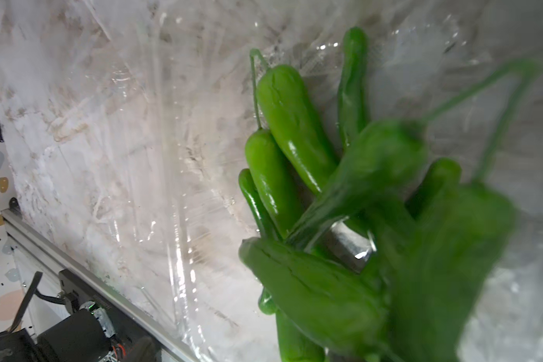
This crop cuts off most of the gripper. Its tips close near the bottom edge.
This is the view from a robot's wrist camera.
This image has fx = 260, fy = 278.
(1) For alignment with the small green pepper near [353, 112], is a rightward move of the end effector required?
Solution: yes
(2) Tool frame: the small green pepper near [353, 112]'s up/down offset from the tool axis (cm)? No need to be exact. Spell it out.
Solution: up: seven centimetres
(3) would 3 centimetres of forward travel leave the gripper short of the small green pepper near [353, 112]
Solution: yes
